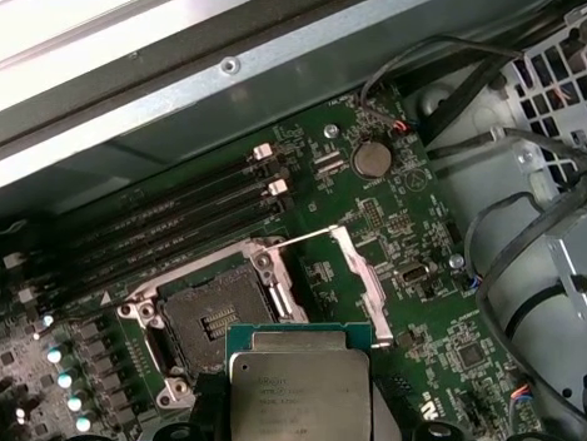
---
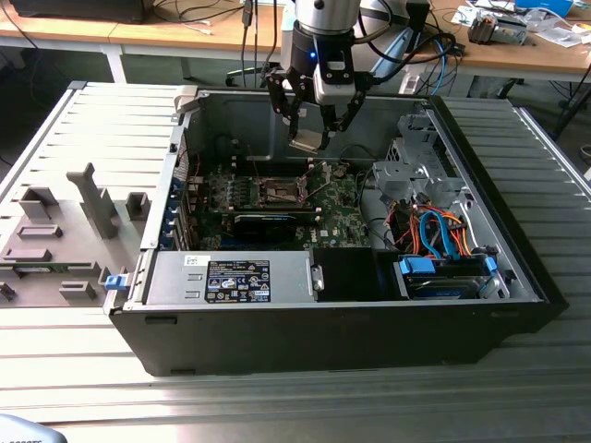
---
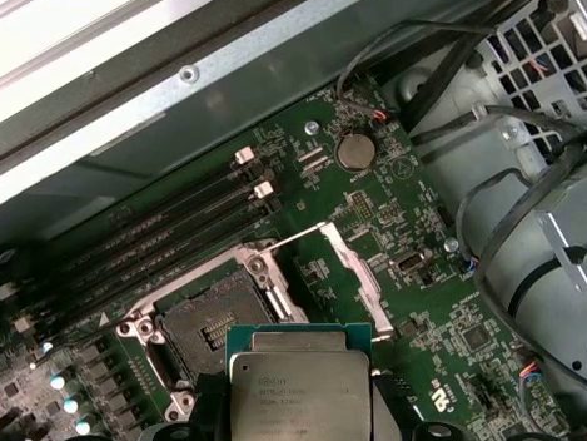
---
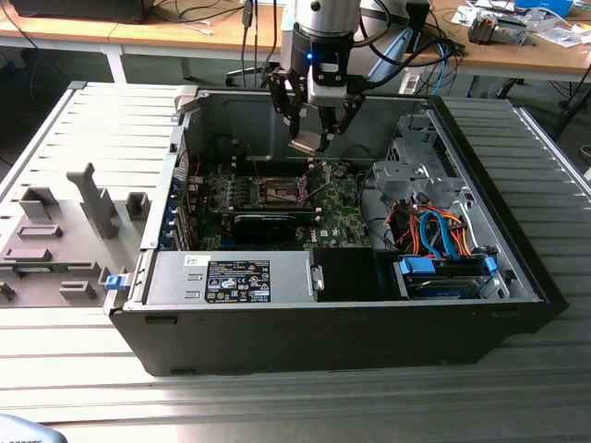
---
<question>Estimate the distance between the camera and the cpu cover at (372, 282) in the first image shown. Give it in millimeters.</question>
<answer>262</answer>
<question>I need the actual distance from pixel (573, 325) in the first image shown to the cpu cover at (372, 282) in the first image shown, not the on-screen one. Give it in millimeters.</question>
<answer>128</answer>
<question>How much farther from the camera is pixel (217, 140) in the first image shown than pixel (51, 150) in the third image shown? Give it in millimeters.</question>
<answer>135</answer>
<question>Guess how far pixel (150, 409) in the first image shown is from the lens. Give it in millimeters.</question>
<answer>281</answer>
